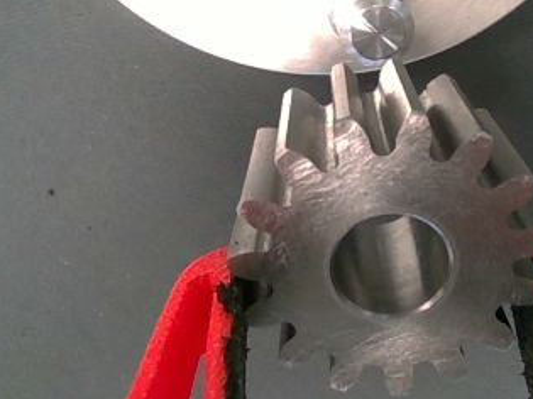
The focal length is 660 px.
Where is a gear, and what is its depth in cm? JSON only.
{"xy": [378, 234], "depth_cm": 9.6}
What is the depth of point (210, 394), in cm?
7.1
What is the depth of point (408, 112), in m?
0.080
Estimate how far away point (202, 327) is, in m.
0.082
